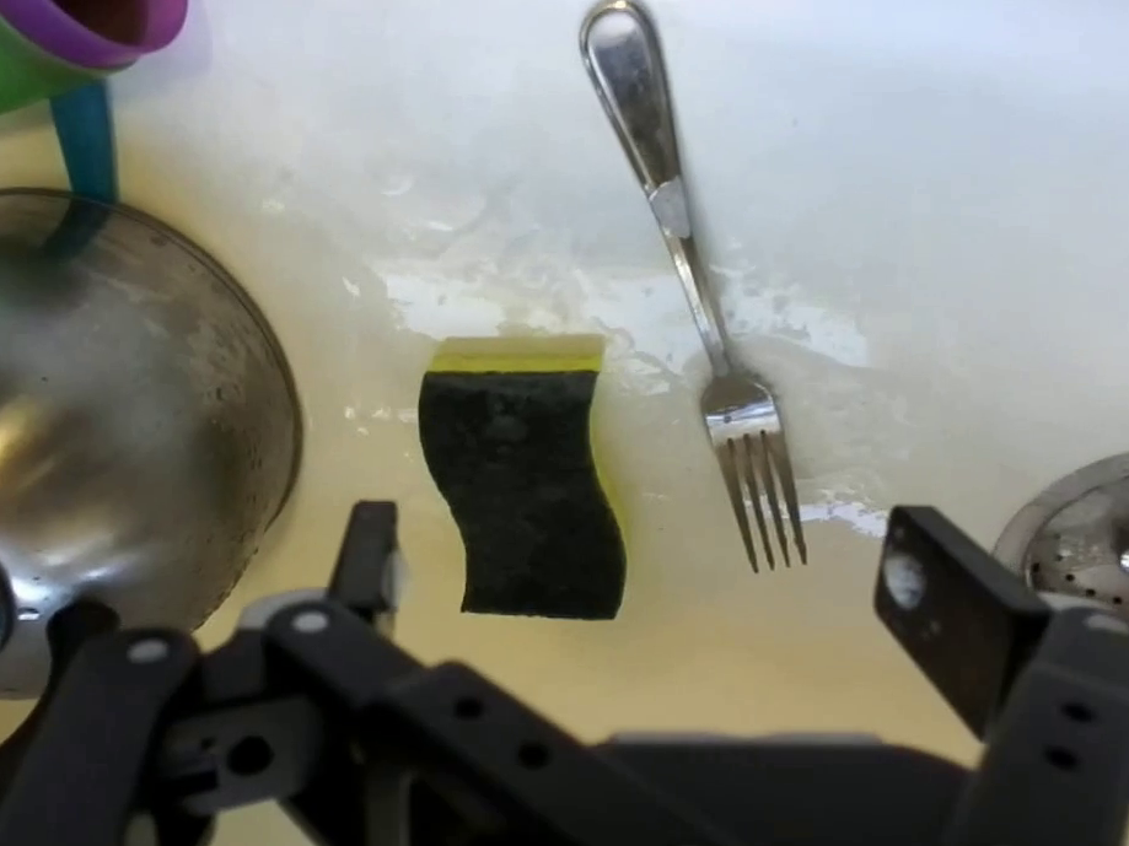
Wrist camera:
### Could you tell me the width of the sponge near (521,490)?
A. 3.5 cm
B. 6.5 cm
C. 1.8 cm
B

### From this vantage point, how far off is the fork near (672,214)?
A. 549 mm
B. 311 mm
B

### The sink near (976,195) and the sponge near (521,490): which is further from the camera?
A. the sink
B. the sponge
B

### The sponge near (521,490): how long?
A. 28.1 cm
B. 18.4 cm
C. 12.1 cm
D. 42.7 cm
C

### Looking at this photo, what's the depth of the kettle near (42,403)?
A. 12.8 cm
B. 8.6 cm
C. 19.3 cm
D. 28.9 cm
D

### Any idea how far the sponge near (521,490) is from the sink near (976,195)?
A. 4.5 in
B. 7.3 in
B

